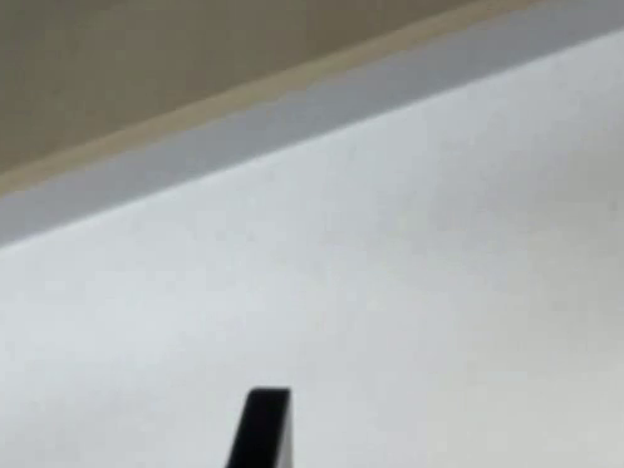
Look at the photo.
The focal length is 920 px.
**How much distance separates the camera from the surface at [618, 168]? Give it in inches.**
Around 15.0in.

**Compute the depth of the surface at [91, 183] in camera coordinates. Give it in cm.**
Around 40.2cm.

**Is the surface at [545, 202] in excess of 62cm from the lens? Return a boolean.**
False

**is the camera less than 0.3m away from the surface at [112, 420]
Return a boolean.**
False

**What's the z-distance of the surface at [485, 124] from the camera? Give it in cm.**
Around 36.4cm.

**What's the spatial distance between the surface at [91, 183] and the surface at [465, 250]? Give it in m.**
Around 0.163m.

